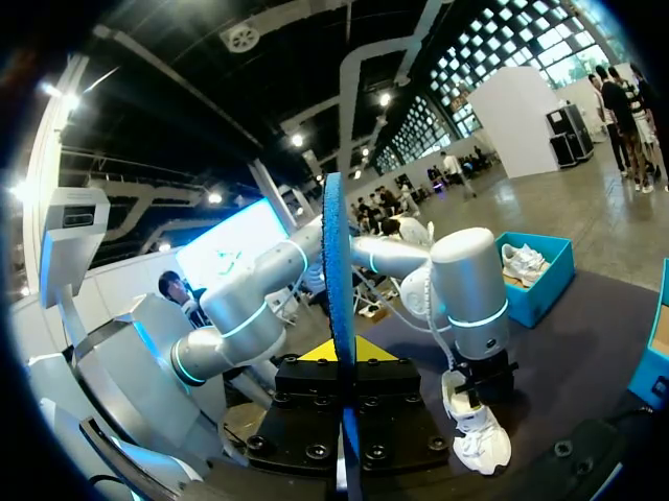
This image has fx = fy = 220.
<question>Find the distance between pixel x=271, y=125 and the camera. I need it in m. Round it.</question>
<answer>4.94 metres from the camera.</answer>
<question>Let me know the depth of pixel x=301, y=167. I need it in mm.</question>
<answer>I'd estimate 6801 millimetres.</answer>
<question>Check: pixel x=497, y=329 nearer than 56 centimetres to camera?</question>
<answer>yes</answer>
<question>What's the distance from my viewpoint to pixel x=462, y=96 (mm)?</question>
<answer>The camera is 4752 millimetres from pixel x=462, y=96.</answer>
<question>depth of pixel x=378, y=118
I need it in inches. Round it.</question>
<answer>261 inches or so.</answer>
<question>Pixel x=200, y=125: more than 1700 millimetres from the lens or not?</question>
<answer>yes</answer>
